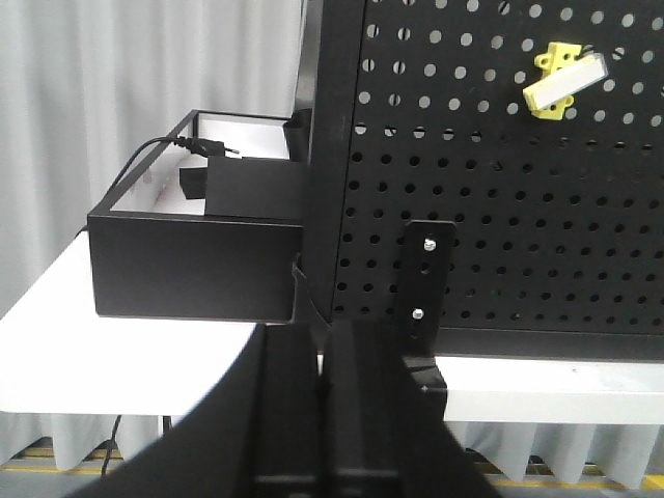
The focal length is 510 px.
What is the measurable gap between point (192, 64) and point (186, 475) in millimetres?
974

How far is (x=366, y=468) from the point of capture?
6.6cm

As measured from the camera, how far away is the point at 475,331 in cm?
32.2

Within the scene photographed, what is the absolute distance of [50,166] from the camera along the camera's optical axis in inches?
38.91

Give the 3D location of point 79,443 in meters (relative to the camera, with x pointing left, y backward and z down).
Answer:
(0.574, -1.217, 0.517)

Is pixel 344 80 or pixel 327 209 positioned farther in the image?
pixel 327 209

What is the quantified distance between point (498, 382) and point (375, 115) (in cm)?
18.0

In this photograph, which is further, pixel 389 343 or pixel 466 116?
pixel 466 116

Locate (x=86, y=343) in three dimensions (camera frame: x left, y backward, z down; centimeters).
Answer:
(14.3, -31.2, 7.2)

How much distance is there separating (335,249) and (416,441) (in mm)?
223

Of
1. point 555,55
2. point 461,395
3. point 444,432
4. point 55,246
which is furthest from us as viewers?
point 55,246

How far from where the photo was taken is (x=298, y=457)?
71 millimetres

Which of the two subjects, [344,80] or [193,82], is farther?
[193,82]

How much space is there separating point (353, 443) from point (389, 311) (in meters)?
0.25

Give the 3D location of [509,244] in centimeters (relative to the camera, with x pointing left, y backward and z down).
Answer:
(-11.2, -30.3, 1.1)

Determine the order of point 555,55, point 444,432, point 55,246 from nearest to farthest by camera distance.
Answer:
point 444,432
point 555,55
point 55,246

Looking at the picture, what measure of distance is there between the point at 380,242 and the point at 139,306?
0.16 meters

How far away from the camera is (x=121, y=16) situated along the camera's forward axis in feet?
3.00

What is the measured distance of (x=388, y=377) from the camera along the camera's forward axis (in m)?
0.09

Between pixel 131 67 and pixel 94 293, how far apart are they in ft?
2.41

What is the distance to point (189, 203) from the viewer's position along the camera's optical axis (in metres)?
0.48

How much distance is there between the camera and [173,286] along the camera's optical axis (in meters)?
0.33

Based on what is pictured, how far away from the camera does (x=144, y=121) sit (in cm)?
98.7
